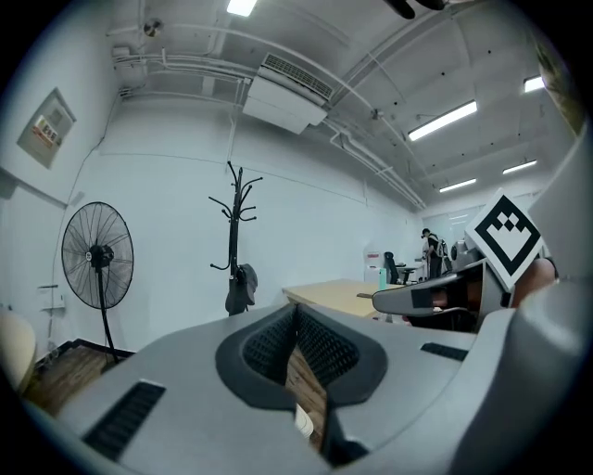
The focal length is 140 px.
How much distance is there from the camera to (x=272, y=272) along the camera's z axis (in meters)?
1.63

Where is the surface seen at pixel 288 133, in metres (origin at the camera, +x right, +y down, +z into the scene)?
(-0.129, -1.731, 2.093)

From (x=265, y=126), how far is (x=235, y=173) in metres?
1.03

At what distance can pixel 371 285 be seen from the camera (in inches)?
62.16

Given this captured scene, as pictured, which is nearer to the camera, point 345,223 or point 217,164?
point 217,164

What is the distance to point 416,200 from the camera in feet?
13.29

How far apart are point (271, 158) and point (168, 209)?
146.3 cm

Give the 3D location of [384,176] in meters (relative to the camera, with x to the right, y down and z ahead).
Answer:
(2.059, -1.368, 2.865)

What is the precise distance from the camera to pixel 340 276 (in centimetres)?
219.2

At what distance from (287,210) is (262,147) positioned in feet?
3.23

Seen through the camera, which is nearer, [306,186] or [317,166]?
[306,186]

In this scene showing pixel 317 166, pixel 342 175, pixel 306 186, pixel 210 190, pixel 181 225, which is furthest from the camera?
pixel 342 175

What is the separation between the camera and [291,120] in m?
1.69

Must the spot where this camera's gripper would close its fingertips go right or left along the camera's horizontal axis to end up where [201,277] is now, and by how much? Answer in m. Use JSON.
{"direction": "left", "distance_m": 0.961}

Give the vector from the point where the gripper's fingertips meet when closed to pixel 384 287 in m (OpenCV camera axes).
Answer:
(0.866, 0.467, 1.118)

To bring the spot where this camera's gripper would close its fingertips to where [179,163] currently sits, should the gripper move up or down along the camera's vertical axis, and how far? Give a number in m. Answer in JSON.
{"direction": "up", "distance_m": 0.856}

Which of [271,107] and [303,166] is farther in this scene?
[303,166]

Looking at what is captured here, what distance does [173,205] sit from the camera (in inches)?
46.05

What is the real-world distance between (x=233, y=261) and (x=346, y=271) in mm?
1932

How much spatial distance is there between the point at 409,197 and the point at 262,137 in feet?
14.87

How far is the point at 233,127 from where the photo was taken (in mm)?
1545

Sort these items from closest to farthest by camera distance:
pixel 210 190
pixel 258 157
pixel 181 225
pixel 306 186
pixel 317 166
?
pixel 181 225 → pixel 210 190 → pixel 258 157 → pixel 306 186 → pixel 317 166

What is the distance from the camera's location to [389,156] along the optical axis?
341.4 centimetres

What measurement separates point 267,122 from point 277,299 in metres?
2.61

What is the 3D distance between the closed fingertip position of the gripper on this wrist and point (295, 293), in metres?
1.39

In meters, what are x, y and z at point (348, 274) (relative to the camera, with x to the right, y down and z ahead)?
(0.906, 0.675, 2.300)

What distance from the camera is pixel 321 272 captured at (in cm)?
200.8
